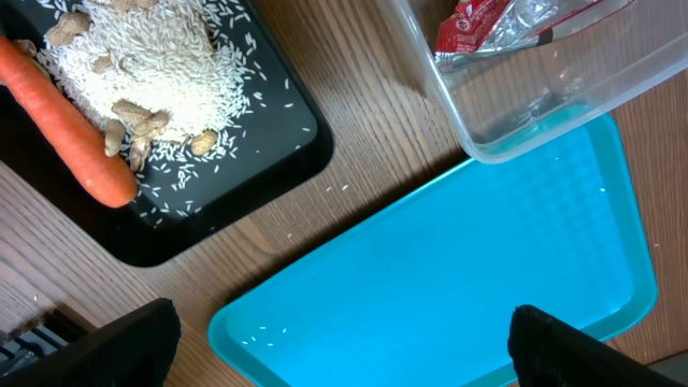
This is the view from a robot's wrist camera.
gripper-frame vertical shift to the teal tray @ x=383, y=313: 200 millimetres down
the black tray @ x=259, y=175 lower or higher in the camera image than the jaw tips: Higher
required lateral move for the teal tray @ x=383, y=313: Right
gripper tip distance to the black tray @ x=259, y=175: 204 millimetres
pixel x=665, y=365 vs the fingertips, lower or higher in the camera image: Lower
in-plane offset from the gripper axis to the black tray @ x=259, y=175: 69 millimetres left and 38 millimetres down
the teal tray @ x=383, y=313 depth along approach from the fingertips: 202 millimetres
